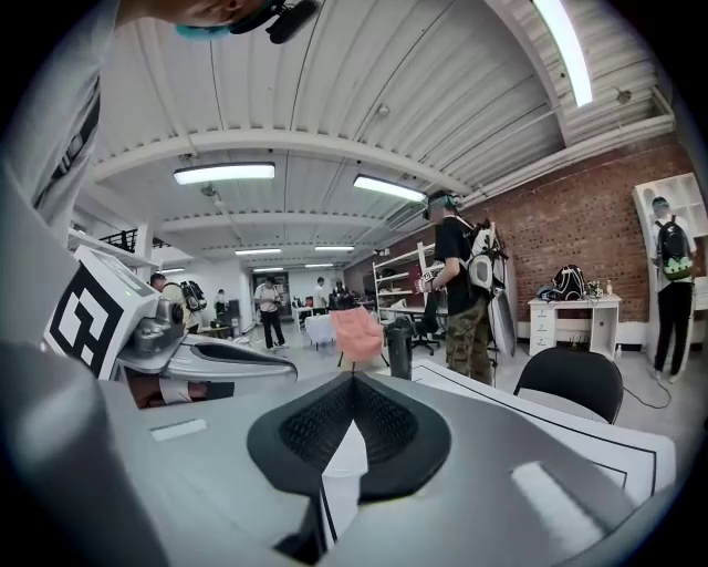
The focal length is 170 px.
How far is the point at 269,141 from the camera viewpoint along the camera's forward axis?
1203 millimetres

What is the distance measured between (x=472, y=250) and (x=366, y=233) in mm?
3598

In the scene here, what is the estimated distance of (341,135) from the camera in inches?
58.07

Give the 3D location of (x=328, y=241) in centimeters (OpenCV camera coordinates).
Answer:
(-82.3, -142.6, 500.7)

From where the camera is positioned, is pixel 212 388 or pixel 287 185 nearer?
pixel 212 388

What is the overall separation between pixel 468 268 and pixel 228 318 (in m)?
6.06

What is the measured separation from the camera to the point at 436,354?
7.629 ft

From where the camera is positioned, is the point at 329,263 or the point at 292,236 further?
the point at 329,263

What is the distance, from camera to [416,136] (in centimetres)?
149.8

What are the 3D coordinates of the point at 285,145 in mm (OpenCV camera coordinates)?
(-686, -1425, 1299)

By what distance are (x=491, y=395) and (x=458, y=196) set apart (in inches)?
127.24

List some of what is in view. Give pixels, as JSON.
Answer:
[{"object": "black chair", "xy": [570, 381]}]

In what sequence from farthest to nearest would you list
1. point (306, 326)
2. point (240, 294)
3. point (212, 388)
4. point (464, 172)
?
point (240, 294), point (306, 326), point (464, 172), point (212, 388)

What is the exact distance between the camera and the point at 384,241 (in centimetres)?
506.3

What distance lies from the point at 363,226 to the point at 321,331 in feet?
8.89

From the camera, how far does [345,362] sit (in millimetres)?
2477

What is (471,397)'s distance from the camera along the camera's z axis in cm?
33.2

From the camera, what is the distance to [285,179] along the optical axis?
2.08m
